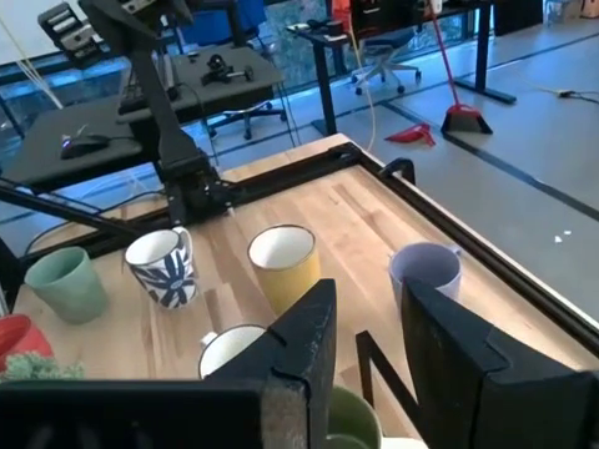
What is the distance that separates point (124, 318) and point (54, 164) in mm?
626

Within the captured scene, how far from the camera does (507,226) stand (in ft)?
6.48

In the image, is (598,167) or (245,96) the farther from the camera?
(598,167)

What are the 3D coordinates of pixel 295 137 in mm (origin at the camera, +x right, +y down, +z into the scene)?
(-27, -683, 3212)

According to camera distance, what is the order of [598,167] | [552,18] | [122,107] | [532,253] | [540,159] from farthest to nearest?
[552,18], [540,159], [598,167], [532,253], [122,107]

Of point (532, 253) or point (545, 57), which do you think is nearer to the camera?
point (532, 253)

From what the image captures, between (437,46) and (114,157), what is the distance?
4040mm

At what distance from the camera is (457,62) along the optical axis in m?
4.06

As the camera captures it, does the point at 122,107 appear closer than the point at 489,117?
Yes

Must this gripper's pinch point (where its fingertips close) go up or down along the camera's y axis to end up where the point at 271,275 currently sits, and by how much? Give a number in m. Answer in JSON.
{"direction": "down", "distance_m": 0.045}

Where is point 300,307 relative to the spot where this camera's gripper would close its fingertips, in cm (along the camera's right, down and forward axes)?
(-1.9, -0.1, -2.2)

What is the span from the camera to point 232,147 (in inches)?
127.31

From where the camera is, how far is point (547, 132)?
2659 mm

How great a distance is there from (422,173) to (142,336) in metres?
2.20

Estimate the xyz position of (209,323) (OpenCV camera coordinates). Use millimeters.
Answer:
(-135, 150, 624)

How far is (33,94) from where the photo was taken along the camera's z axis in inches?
123.16

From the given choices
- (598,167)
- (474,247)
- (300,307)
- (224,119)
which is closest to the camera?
(300,307)

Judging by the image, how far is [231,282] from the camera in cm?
69.1

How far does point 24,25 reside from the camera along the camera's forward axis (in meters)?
2.72

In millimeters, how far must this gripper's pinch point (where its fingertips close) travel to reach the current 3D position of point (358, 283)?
533

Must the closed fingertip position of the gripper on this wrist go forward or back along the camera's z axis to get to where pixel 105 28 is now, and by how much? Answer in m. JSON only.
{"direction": "forward", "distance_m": 0.338}

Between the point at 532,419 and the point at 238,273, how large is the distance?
2.214 feet

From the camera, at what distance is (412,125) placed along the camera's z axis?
3096 millimetres

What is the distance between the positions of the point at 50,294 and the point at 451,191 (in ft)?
6.95

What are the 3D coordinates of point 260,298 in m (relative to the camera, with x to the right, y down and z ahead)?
(-0.060, 0.117, 0.647)

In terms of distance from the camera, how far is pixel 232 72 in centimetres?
116.4

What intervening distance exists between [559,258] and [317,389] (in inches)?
80.05
